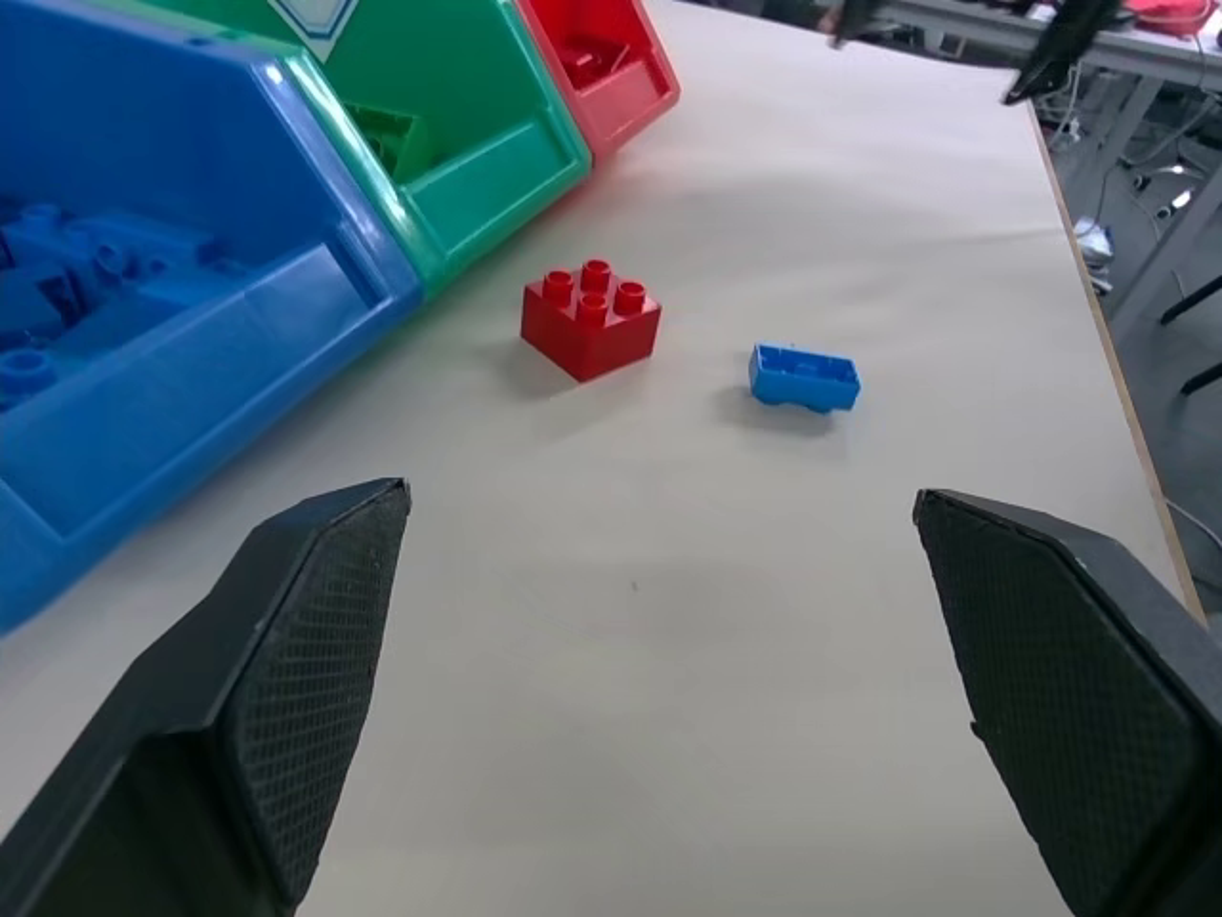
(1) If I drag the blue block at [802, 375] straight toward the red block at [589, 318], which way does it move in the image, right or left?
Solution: Left.
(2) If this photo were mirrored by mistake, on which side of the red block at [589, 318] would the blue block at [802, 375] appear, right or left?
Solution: Left.
